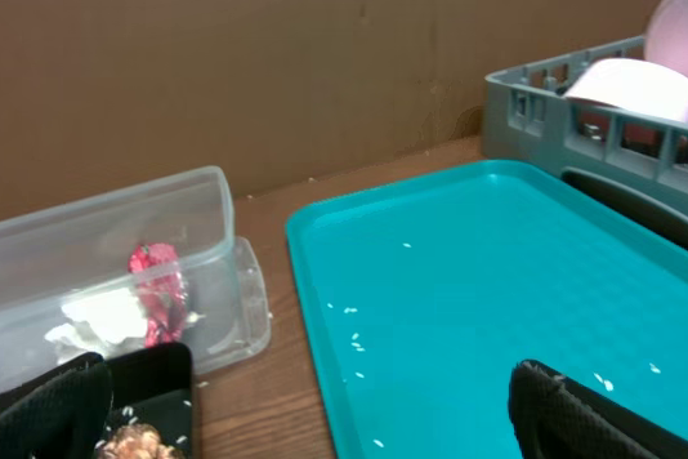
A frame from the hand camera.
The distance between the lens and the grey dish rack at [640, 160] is 0.365 metres.
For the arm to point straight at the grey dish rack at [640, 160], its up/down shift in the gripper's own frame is 0.035 metres down.
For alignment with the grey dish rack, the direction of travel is right.
